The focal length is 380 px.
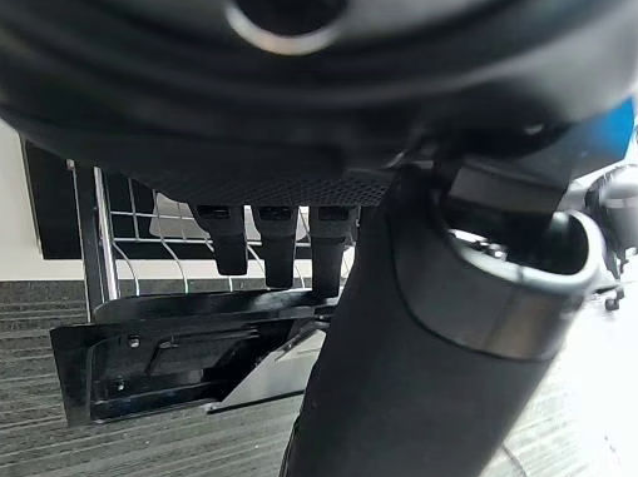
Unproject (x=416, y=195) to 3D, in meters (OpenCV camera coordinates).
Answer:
(0.016, -0.007, 0.064)

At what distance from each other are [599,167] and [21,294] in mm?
824

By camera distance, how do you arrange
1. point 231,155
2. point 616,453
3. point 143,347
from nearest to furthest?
point 231,155 → point 143,347 → point 616,453

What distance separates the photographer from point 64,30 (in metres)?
0.04

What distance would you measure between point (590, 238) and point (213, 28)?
2.57 inches

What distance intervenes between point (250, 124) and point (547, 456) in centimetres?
129.3

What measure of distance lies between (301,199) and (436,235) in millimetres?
35

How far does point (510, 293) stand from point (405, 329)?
0.66 inches

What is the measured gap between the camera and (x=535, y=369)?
65mm

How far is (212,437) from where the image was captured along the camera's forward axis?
2.214 feet

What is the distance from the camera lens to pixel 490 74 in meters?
0.05

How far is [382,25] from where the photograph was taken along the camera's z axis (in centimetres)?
4.6

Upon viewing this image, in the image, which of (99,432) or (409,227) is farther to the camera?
(99,432)

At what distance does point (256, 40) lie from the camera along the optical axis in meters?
0.05

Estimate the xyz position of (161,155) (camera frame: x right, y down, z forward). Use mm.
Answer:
(-26, -14, 64)

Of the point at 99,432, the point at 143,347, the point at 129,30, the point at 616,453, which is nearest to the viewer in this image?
the point at 129,30

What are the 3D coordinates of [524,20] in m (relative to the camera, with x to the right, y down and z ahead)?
(0.024, -0.025, 0.046)

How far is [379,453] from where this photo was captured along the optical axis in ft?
0.24

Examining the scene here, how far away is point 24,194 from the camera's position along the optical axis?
0.55m

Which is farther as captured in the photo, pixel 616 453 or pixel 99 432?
pixel 616 453

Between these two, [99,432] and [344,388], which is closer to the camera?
[344,388]

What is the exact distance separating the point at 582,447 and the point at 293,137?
143.2cm

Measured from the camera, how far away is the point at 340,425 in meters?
0.07
